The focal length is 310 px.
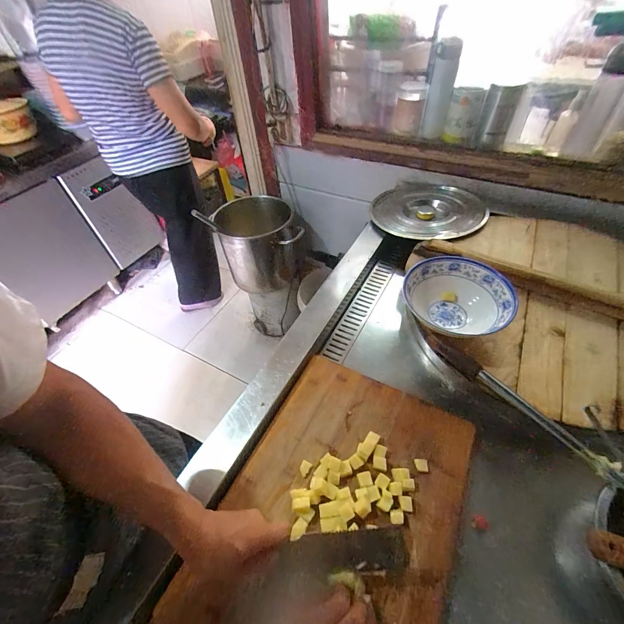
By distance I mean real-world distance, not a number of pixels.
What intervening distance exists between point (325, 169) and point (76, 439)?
44.12 inches

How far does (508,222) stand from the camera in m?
0.786

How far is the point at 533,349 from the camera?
0.566m

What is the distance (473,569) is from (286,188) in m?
1.291

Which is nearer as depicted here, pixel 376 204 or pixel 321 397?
pixel 321 397

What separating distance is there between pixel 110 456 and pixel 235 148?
8.880ft

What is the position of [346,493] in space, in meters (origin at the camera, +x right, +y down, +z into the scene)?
(0.051, 0.268, 0.459)

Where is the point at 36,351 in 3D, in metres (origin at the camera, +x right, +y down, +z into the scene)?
(-0.261, 0.037, 0.293)

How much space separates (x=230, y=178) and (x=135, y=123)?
1.356 metres

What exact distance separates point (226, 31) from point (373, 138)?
0.633 meters

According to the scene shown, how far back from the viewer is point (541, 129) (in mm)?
829

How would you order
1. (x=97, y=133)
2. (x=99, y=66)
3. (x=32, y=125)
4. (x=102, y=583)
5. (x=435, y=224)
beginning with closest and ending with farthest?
1. (x=102, y=583)
2. (x=435, y=224)
3. (x=99, y=66)
4. (x=97, y=133)
5. (x=32, y=125)

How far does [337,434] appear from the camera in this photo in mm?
529

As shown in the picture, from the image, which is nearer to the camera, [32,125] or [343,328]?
[343,328]

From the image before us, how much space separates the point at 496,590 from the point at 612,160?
3.254 ft

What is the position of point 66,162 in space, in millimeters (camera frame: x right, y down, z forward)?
(-1249, -762, 1581)

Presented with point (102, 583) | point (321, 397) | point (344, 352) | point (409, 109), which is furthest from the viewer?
point (409, 109)

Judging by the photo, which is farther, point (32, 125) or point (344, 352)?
point (32, 125)

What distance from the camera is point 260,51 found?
0.965 m

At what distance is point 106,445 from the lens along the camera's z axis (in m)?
0.334

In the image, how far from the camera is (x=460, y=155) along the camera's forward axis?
926mm

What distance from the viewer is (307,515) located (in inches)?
17.45

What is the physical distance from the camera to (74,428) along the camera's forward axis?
0.321 meters
